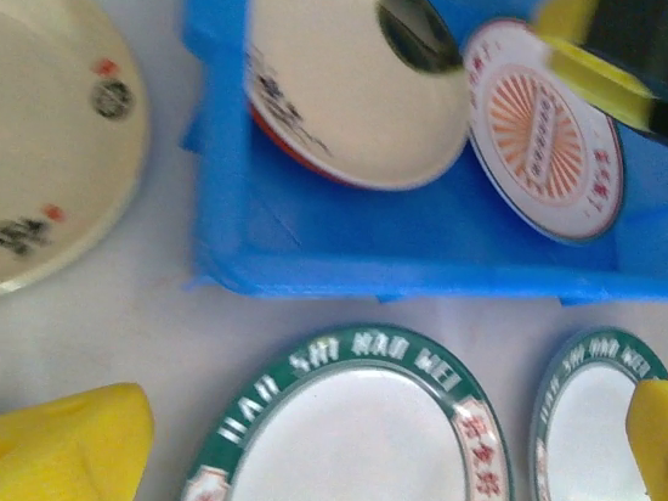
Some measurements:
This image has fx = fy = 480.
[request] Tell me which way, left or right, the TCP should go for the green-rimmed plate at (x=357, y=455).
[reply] Left, I think.
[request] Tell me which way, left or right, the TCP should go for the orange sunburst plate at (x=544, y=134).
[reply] Right, I think.
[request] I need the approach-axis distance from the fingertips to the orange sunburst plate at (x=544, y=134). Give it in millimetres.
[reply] Around 291 millimetres to go.
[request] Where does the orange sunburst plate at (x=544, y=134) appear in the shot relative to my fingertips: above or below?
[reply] In the shot, the orange sunburst plate at (x=544, y=134) is above the fingertips.
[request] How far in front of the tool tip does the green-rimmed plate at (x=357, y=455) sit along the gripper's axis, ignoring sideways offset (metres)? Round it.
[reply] I'd say 0.09 metres.
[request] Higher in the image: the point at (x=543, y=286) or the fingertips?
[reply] The point at (x=543, y=286) is higher in the image.
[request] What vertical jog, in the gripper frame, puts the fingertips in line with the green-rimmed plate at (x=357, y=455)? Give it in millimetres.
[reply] Move the gripper 130 millimetres down.
